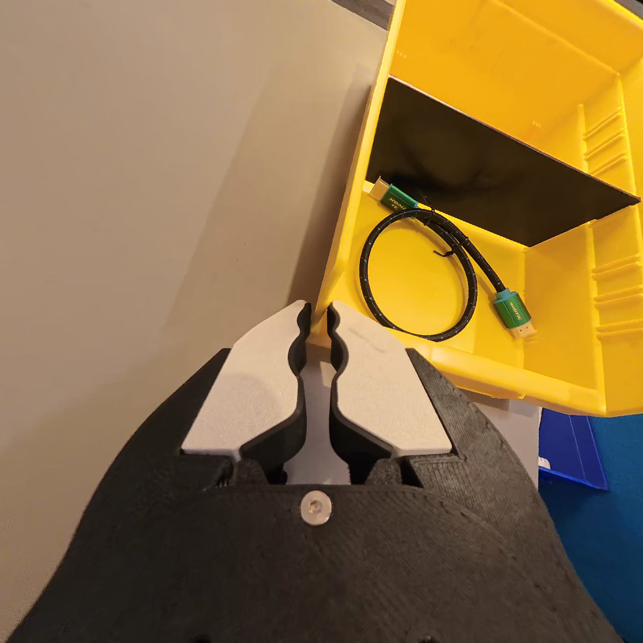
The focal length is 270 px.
Estimate depth: the spot at (567, 177). Roughly is fine.
about 0.19 m
Compute the norm of the vector from the spot at (567, 177) to the spot at (7, 278). Roughly is fine.
about 0.36 m
Depth reading at the spot at (7, 278)? Roughly is fine.
about 0.16 m
